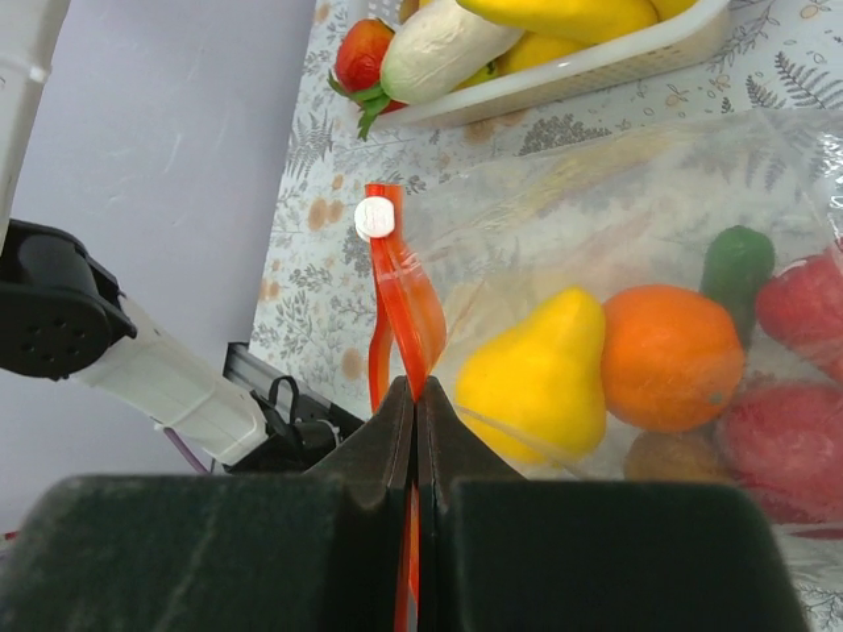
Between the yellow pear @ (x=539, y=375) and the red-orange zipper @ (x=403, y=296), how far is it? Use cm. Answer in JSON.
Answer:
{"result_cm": 11.7}
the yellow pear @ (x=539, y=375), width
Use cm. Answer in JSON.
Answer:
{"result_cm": 6.8}
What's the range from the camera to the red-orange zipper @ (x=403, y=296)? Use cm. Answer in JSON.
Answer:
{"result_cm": 13.8}
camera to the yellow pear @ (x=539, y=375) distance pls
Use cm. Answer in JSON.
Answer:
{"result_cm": 23.5}
